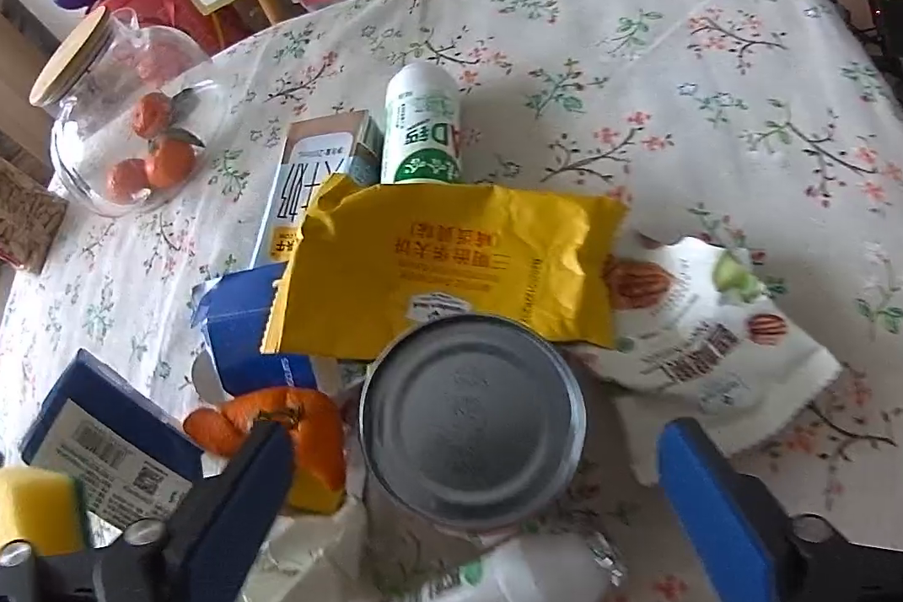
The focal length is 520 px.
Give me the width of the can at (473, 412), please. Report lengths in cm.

5.2

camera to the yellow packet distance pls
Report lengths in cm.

18.4

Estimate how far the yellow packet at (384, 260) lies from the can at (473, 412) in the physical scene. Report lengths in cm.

8.5

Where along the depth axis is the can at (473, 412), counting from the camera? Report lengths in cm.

11.5

